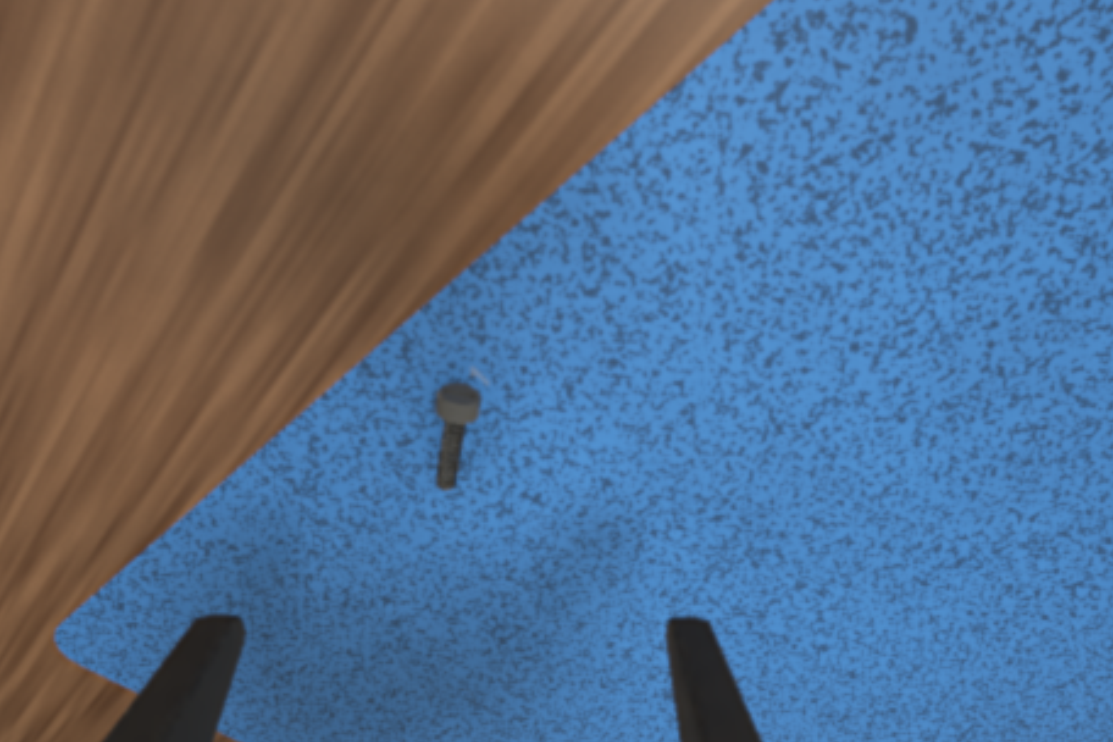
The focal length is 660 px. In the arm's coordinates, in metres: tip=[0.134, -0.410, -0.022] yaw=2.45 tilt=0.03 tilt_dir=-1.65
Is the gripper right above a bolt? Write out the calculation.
Bolt: at (455, 413)
Going straight down, the gripper lands at: (479, 461)
Error right in the picture ≈ -0.003 m
Error up in the picture ≈ 0.016 m
Picture right, in the arm's axes = (cos(yaw), sin(yaw)) = (cos(2.45), sin(2.45)) = (-0.770, 0.638)
Picture up, in the arm's axes = (-sin(yaw), cos(yaw)) = (-0.638, -0.770)
Move = error right × picture right + error up × picture up = -0.003 × (-0.770, 0.638) + 0.016 × (-0.638, -0.770) = (-0.008, -0.014) m
New position = tip + move = (0.134, -0.410) + (-0.008, -0.014) = (0.126, -0.424) m
Length of the move = √((-0.008)² + (-0.014)²) = 0.016 m
Lined up (within 0.02 m)? 0.016 < 0.02, so yes
